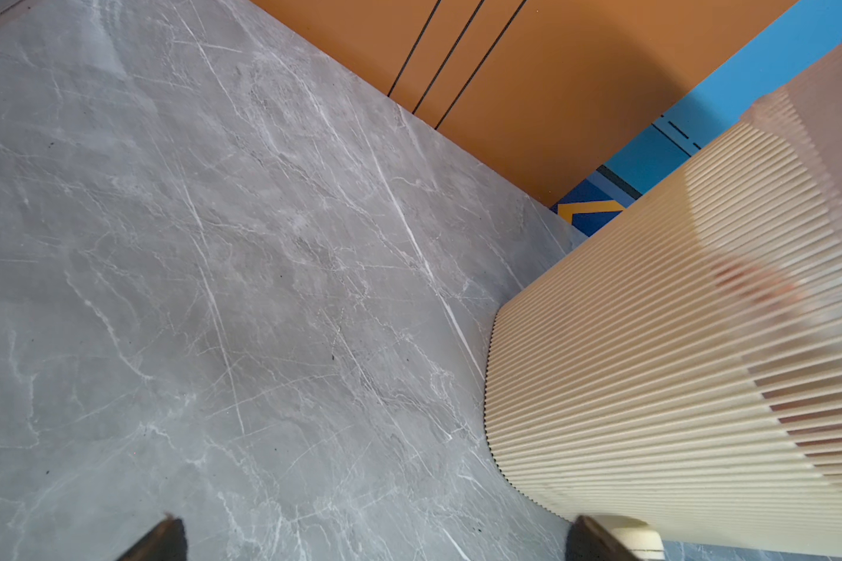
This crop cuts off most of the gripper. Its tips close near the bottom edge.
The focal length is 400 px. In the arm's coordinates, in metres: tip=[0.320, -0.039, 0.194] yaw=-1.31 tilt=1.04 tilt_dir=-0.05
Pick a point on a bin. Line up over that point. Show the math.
Bin: pixel (683, 366)
Spot straight below the gripper: (232, 547)
Gap right in the image ~ 0.184 m
Gap up in the image ~ 0.075 m
Image right, in the arm's axes = (cos(yaw), sin(yaw)) = (cos(-1.31), sin(-1.31)) = (0.258, -0.966)
Image up, in the arm's axes = (-sin(yaw), cos(yaw)) = (0.966, 0.258)
Move = gap right * image right + gap up * image up = 0.184 * (0.258, -0.966) + 0.075 * (0.966, 0.258) = (0.120, -0.158) m
Target = tip + move = (0.320, -0.039) + (0.120, -0.158) = (0.440, -0.197) m
Distance to move = sqrt(0.120**2 + (-0.158)**2) = 0.198 m
Lined up before the move (within 0.02 m)? 0.198 >= 0.02, so no
